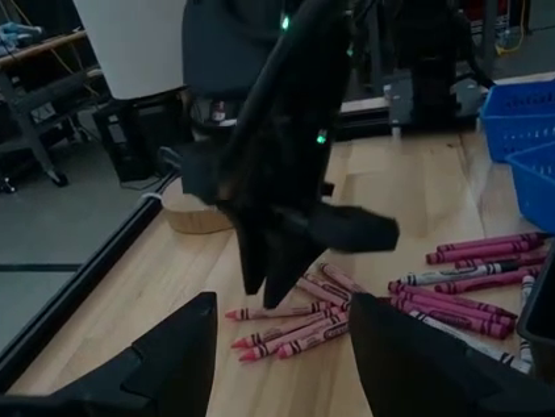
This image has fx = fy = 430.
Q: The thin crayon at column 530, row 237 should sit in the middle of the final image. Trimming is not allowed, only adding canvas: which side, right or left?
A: right
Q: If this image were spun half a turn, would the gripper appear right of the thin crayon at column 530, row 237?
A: yes
